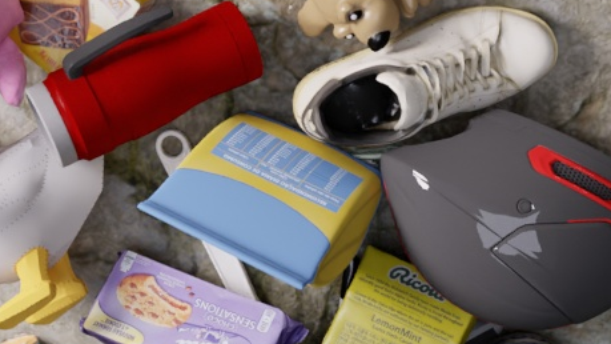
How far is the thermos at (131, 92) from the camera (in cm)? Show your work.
Edges: (43, 127), (251, 30)
True span across the view ≈ 20.3 cm
Span in pixels = √((251 - 43)² + (127 - 30)²) = 230 px
Focal length ≈ 1220 px
Depth = focal length · true span / span in pixels = 1220 · 20.3 / 230 = 107.7 cm
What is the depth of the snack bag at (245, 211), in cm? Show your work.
Edges: (155, 144), (365, 235)
True span across the view ≈ 20.0 cm
Span in pixels = √((365 - 155)² + (235 - 144)²) = 229 px
Depth = focal length · true span / span in pixels = 1220 · 20.0 / 229 = 106.6 cm
